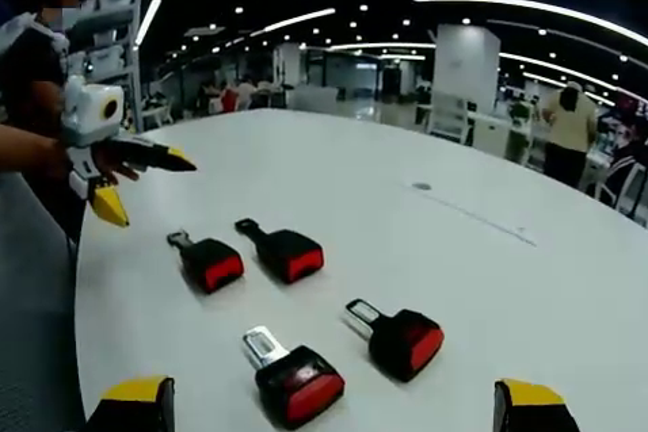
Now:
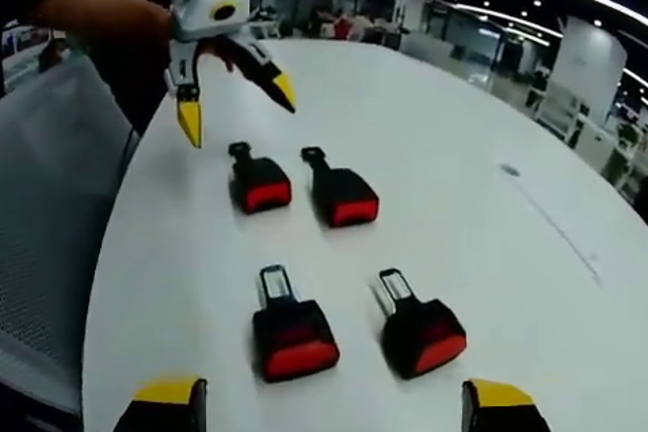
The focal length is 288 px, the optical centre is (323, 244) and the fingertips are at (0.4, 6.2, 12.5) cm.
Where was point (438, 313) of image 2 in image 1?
[410, 319]
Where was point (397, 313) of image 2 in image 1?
[375, 333]
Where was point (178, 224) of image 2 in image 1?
[146, 319]
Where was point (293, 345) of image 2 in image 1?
[302, 388]
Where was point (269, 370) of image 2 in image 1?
[289, 417]
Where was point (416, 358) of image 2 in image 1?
[408, 361]
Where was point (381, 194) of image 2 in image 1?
[320, 242]
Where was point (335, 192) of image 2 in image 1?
[281, 252]
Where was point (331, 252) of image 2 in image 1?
[296, 304]
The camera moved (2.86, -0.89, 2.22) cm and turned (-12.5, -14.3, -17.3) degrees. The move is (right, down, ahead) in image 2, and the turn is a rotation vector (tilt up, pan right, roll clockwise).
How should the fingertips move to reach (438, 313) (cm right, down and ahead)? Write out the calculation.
In image 1: (410, 319)
Lens distortion: too large to triangulate
Depth ~ 18.8 cm
Right of the camera ~ 8.1 cm
Down from the camera ~ 4.9 cm
From the fingertips = (right, down, depth) - fingertips = (8.1, 4.9, 18.8) - (0.4, 6.2, 12.5) = (7.7, -1.3, 6.3) cm
Between the fingers? no
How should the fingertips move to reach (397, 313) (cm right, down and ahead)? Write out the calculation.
In image 1: (375, 333)
Lens distortion: too large to triangulate
Depth ~ 19.7 cm
Right of the camera ~ 5.3 cm
Down from the camera ~ 5.0 cm
From the fingertips = (right, down, depth) - fingertips = (5.3, 5.0, 19.7) - (0.4, 6.2, 12.5) = (4.9, -1.2, 7.2) cm
Between the fingers? no
